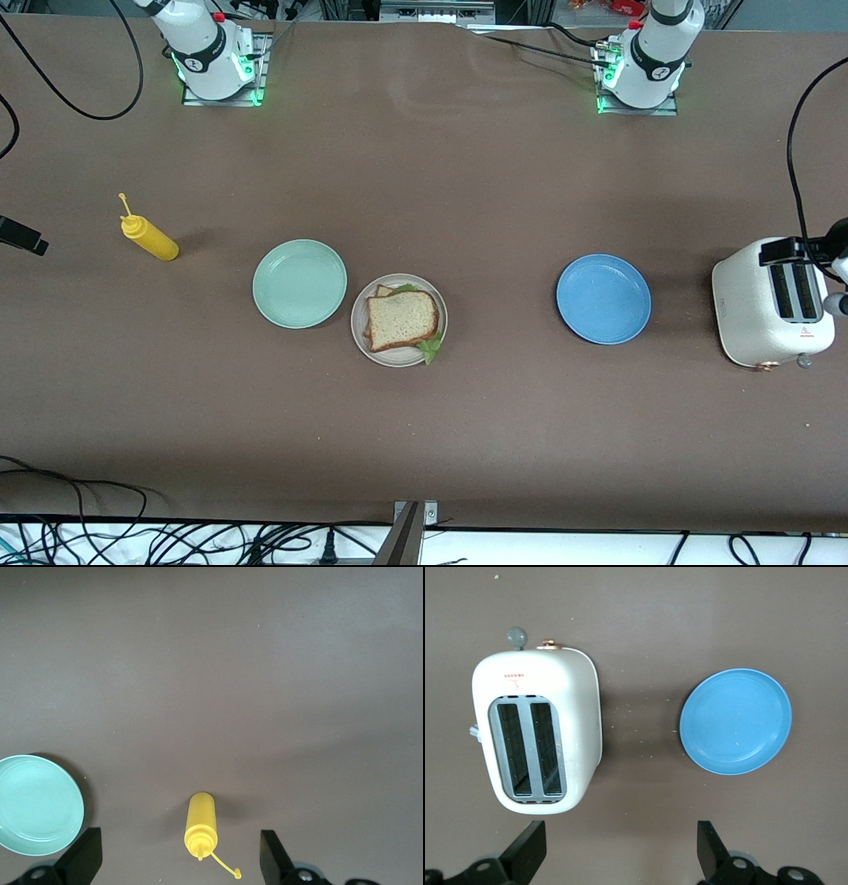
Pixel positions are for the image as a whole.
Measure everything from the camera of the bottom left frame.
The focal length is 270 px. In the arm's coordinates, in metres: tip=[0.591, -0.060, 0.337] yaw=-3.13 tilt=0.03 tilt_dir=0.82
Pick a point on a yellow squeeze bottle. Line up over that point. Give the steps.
Yellow squeeze bottle: pixel (201, 824)
Where the gripper would land: (197, 743)
Gap right in the image ≈ 0.007 m
Gap up in the image ≈ -0.094 m
Image right, in the arm's axes = (cos(yaw), sin(yaw)) = (cos(-3.13), sin(-3.13)) = (-1.000, -0.012)
Image up, in the arm's axes = (-sin(yaw), cos(yaw)) = (0.012, -1.000)
Move = gap right × image right + gap up × image up = 0.007 × (-1.000, -0.012) + (-0.094) × (0.012, -1.000) = (-0.008, 0.094) m
Goal = tip + move = (0.591, -0.060) + (-0.008, 0.094) = (0.583, 0.034) m
Length of the move = √((-0.008)² + 0.094²) = 0.094 m
Lined up to begin with (within 0.02 m)? 0.094 ≥ 0.02, so no
